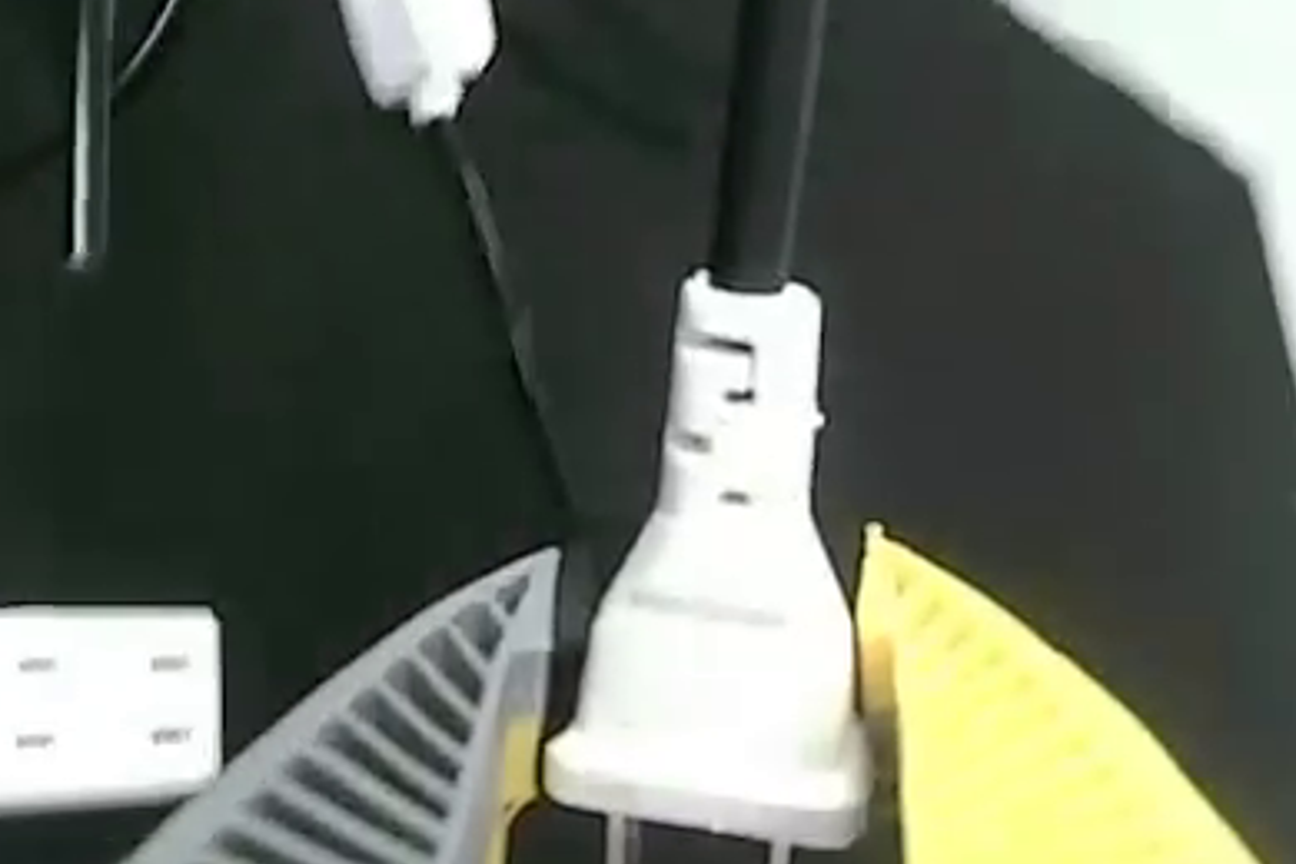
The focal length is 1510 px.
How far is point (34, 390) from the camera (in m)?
0.280
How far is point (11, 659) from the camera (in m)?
0.251
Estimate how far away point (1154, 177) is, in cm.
69.1
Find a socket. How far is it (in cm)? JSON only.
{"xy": [34, 712], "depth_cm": 25.0}
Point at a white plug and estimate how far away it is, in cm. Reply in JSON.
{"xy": [706, 676], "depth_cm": 11.2}
